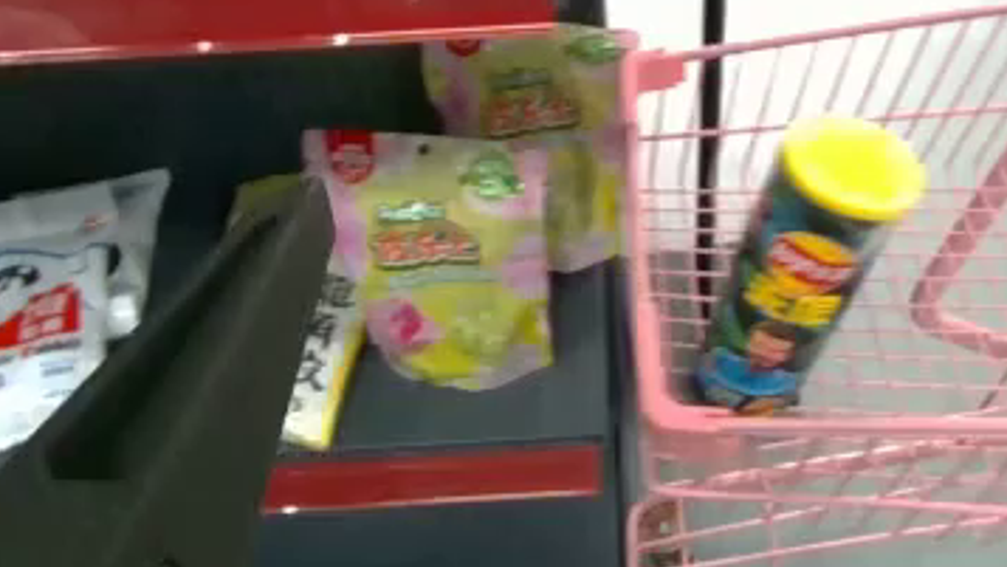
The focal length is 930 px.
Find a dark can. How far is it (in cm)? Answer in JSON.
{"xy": [844, 187], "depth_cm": 43.0}
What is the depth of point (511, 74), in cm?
71.7
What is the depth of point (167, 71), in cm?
77.7
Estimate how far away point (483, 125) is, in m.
0.734
